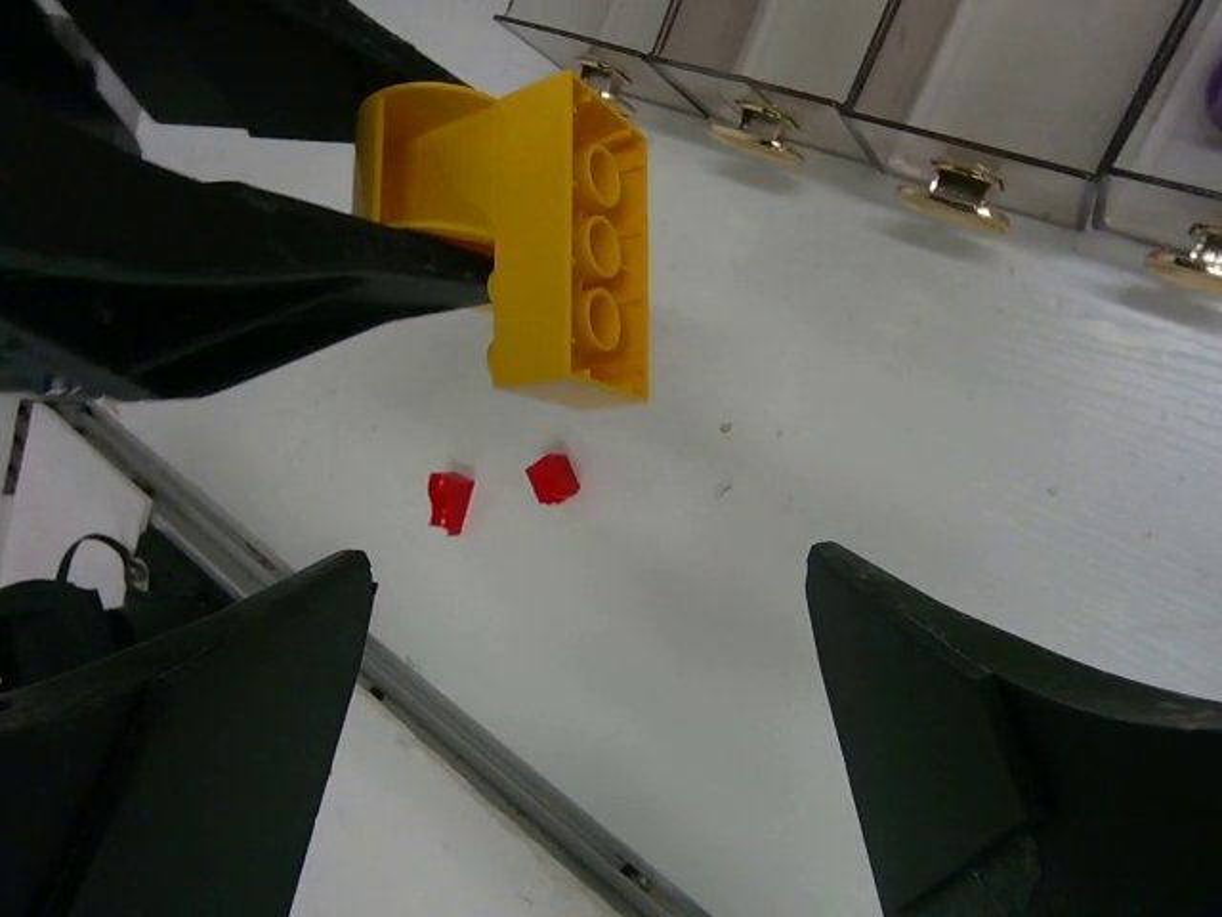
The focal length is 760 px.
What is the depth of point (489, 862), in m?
0.41
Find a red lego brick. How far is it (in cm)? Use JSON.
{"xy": [554, 478], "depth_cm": 36.7}
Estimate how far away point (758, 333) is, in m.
0.33
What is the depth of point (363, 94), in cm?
15.8
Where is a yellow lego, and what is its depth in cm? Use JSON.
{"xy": [527, 176], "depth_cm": 15.4}
